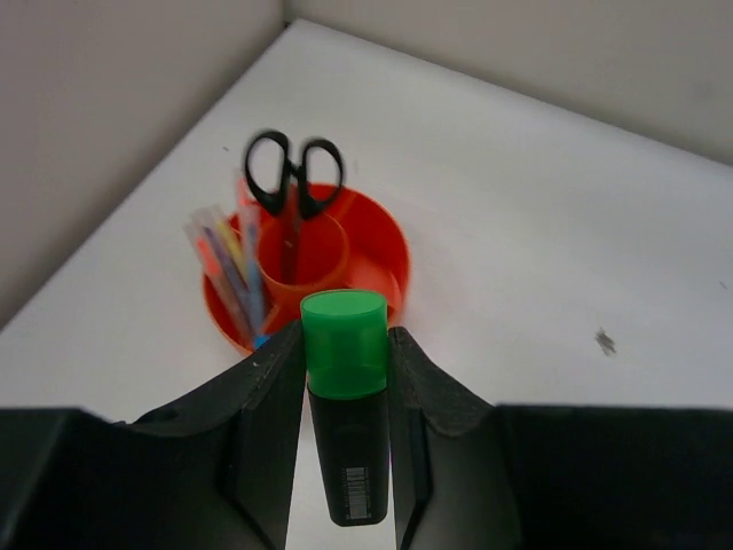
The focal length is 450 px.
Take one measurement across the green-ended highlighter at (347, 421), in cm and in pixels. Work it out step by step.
Real span ~ 8.0 cm
Edge pixels: (343, 290), (351, 525)
Span in pixels = sqrt((351 - 343)**2 + (525 - 290)**2) = 235 px
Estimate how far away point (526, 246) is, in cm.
43.7
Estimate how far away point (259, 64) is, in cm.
56.7
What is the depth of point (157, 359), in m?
0.389
